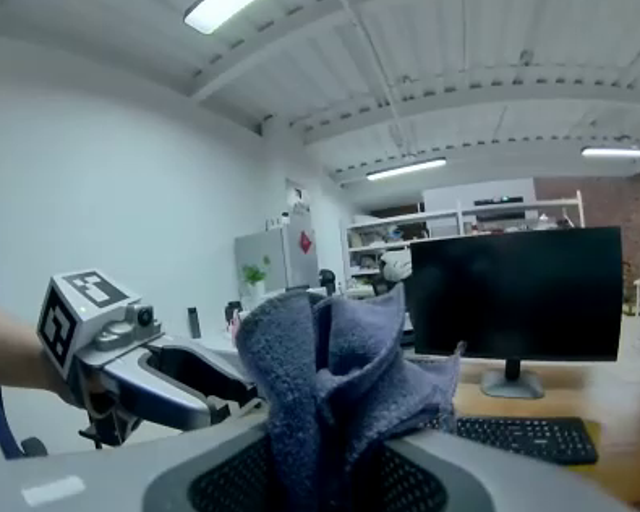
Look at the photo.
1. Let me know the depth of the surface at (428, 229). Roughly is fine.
3.6 meters
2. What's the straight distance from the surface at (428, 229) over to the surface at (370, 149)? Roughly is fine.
1.5 meters
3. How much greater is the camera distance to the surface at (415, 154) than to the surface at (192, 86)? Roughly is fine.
1.9 meters
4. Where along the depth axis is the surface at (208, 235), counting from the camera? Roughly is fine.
1.9 meters
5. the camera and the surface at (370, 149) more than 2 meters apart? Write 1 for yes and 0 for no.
1
